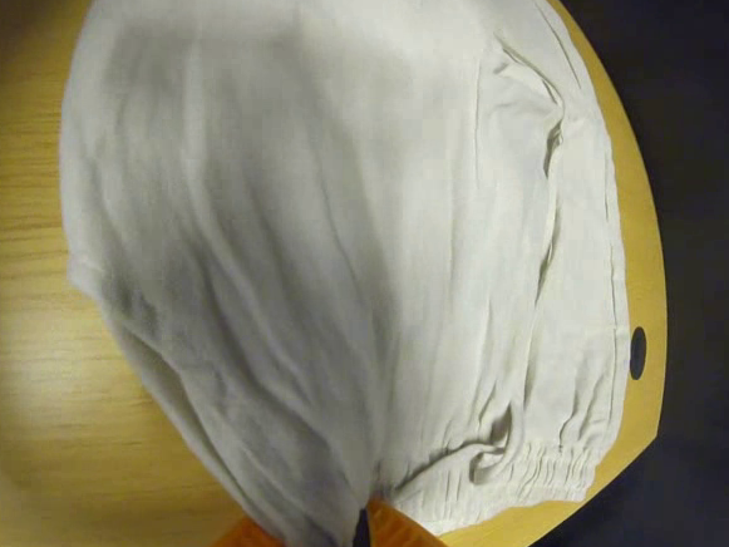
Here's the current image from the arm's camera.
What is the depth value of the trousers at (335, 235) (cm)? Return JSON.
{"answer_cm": 13.5}
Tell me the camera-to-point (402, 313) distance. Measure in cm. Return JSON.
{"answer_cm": 14.7}
